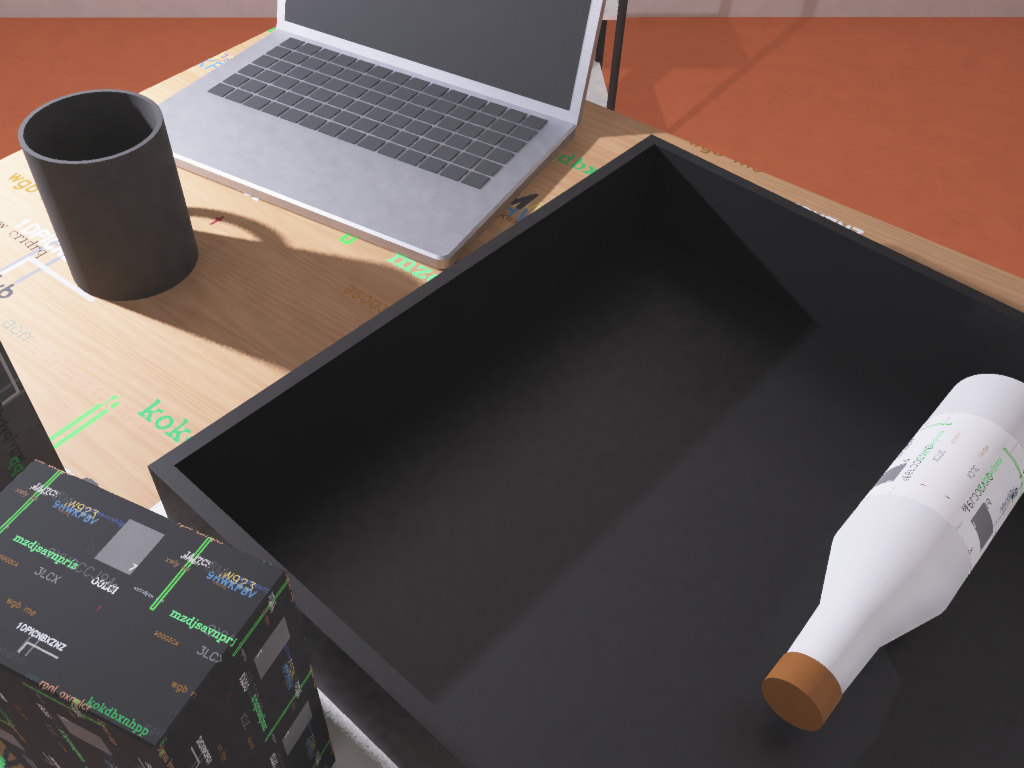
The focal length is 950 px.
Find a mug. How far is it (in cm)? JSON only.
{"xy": [114, 197], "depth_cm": 58.0}
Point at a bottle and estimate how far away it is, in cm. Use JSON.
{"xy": [908, 544], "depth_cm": 44.7}
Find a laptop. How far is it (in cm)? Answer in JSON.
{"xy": [394, 113], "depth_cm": 78.4}
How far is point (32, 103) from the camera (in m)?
2.347
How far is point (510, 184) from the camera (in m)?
0.721
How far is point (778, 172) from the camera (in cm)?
224.4
